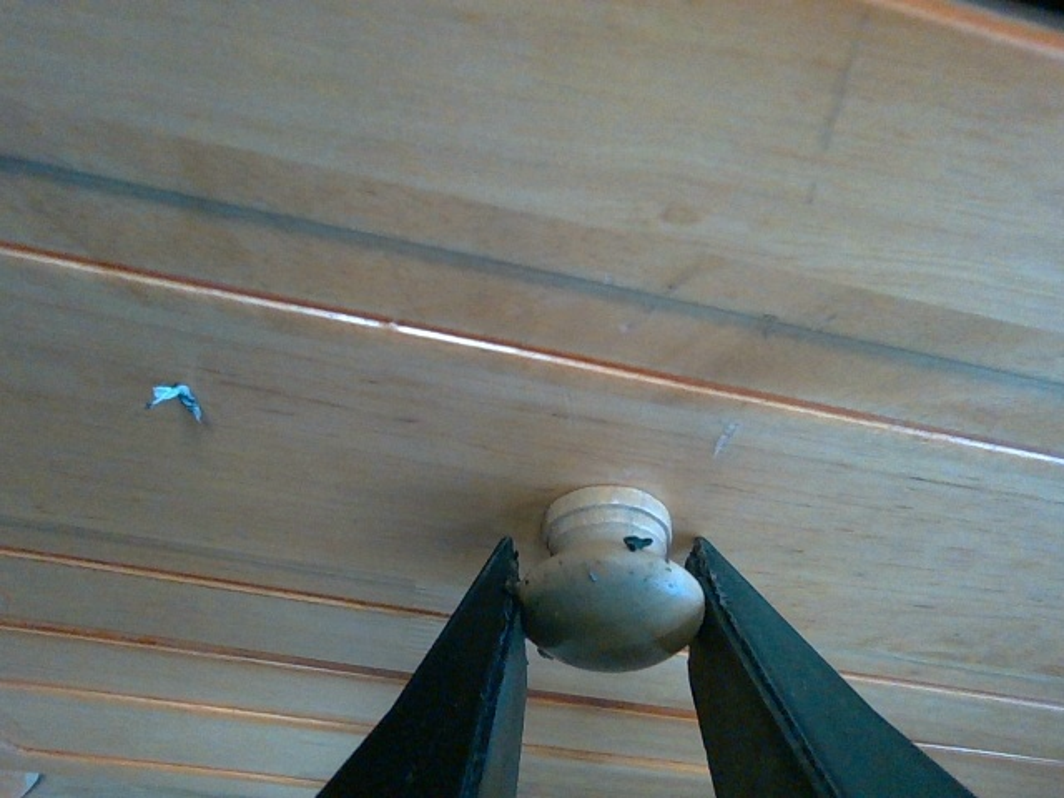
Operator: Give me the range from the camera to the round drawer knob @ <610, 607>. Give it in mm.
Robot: 79 millimeters
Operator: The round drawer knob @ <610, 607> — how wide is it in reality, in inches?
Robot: 0.8 inches
